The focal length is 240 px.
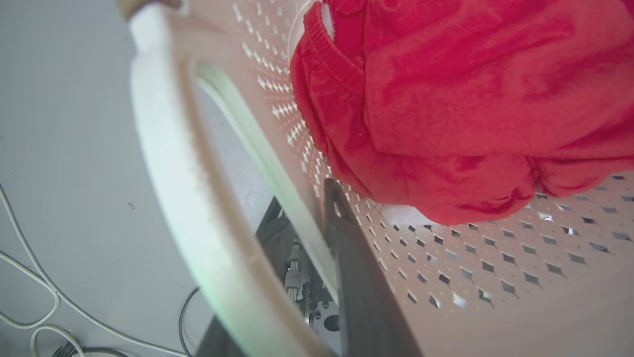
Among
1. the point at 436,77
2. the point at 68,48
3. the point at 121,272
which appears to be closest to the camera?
the point at 436,77

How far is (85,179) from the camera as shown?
0.414m

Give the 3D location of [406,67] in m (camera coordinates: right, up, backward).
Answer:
(0.061, 0.069, -0.161)

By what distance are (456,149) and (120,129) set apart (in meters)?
0.478

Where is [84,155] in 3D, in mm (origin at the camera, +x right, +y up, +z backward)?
(-398, 25, -403)

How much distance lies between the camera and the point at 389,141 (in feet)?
0.560

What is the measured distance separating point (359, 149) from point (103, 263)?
0.548 metres

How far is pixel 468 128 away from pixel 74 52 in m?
0.543

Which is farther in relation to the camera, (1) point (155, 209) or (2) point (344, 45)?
(1) point (155, 209)

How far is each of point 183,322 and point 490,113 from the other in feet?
1.935

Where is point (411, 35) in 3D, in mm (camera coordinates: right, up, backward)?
(64, 90, -160)

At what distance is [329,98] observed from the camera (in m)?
0.185

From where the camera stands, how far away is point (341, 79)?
0.179m

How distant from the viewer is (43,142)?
399 millimetres

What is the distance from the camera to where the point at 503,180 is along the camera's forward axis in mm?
162

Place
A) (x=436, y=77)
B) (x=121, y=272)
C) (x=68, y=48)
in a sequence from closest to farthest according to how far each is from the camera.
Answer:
(x=436, y=77) < (x=68, y=48) < (x=121, y=272)

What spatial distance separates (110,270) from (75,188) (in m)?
0.169

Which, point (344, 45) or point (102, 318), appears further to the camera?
point (102, 318)

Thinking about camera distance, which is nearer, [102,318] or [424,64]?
[424,64]

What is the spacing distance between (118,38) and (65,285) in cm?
49.4

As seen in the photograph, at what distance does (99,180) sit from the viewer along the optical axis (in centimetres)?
41.4

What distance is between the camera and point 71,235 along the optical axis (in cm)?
43.8

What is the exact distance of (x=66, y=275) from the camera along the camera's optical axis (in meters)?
0.458
